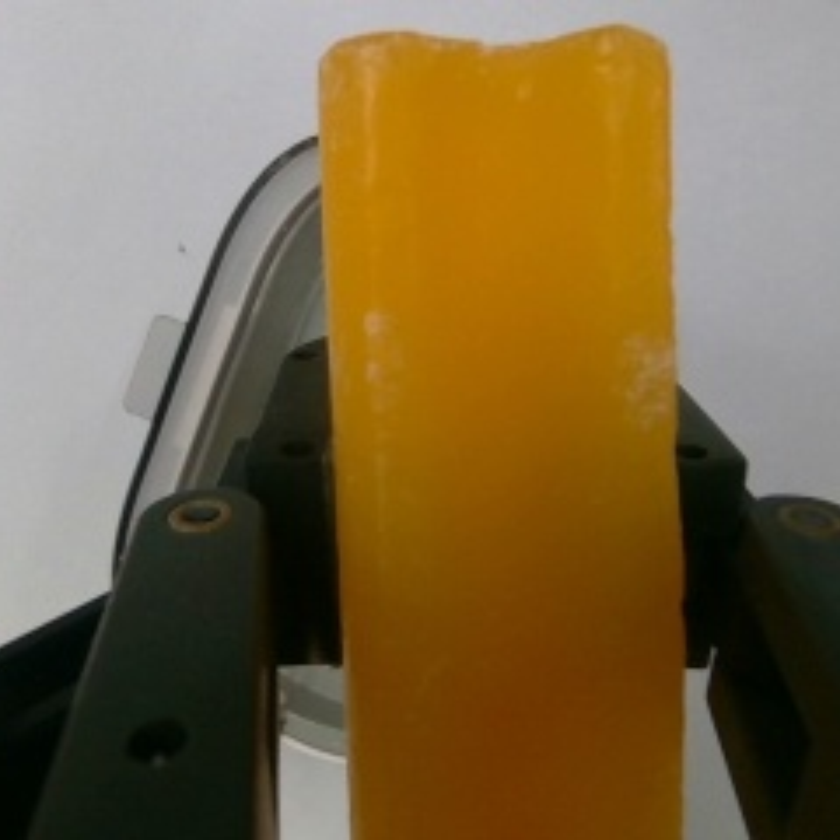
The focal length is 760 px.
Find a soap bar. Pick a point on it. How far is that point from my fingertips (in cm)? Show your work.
Where the fingertips would meet: pixel (446, 387), depth ≈ 10.8 cm
Soap bar: pixel (491, 145), depth ≈ 7.2 cm
Forward = object depth − fingertip depth = 7.2 − 10.8 = -3.6 cm
Right of the fingertips ≈ 0.3 cm
Down from the fingertips ≈ -2.1 cm
Straight-line distance = √(forward² + right² + down²) = √((-3.6)² + 0.3² + (-2.1)²) = 4.2 cm
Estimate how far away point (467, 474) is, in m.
0.073
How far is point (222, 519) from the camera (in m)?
0.077
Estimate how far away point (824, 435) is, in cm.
19.1
